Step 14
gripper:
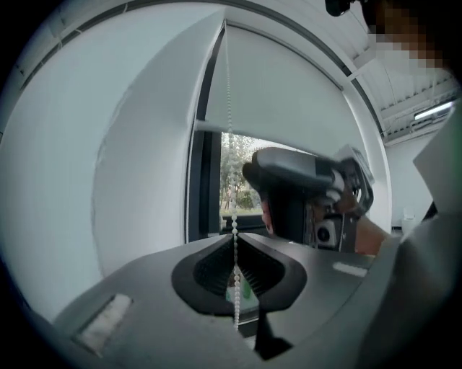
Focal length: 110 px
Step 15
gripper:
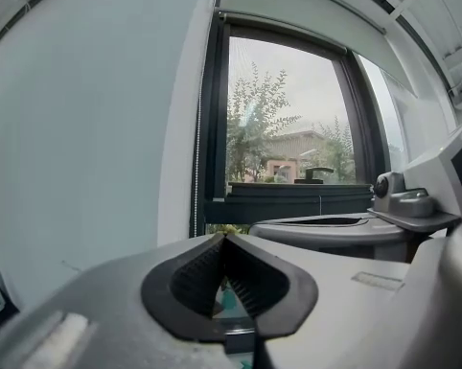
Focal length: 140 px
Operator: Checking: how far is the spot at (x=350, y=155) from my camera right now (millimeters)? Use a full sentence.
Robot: By my estimate, the spot at (x=350, y=155) is 547 millimeters from the camera.
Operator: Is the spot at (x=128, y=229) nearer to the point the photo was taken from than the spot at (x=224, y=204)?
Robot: Yes
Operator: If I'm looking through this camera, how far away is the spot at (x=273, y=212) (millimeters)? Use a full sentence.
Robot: The picture puts the spot at (x=273, y=212) at a depth of 435 millimeters.
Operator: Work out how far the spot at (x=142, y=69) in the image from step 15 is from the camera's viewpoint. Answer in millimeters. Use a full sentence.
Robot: The range from the camera to the spot at (x=142, y=69) in the image from step 15 is 124 millimeters.
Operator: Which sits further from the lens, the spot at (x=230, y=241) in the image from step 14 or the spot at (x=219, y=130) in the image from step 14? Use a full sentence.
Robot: Of the pair the spot at (x=219, y=130) in the image from step 14 and the spot at (x=230, y=241) in the image from step 14, the one farther out is the spot at (x=219, y=130) in the image from step 14.
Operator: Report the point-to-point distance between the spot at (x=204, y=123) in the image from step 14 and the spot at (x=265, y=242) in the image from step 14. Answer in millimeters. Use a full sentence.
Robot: Going straight from the spot at (x=204, y=123) in the image from step 14 to the spot at (x=265, y=242) in the image from step 14 covers 256 millimeters.
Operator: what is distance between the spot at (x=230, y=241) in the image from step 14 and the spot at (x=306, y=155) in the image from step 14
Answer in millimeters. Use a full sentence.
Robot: The Euclidean distance from the spot at (x=230, y=241) in the image from step 14 to the spot at (x=306, y=155) in the image from step 14 measures 107 millimeters.
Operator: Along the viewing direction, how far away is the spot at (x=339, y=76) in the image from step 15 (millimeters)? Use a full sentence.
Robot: The distance from the camera to the spot at (x=339, y=76) in the image from step 15 is 534 millimeters.
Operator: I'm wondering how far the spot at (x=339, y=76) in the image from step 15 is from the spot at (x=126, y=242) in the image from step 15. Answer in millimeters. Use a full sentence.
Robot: The distance separating the spot at (x=126, y=242) in the image from step 15 and the spot at (x=339, y=76) in the image from step 15 is roughly 1003 millimeters.
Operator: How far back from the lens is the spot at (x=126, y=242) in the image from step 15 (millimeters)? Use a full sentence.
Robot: The spot at (x=126, y=242) in the image from step 15 appears at a camera distance of 125 millimeters.
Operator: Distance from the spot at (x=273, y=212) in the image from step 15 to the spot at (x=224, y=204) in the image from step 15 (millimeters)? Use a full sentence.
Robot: From the spot at (x=224, y=204) in the image from step 15 to the spot at (x=273, y=212) in the image from step 15 it is 151 millimeters.
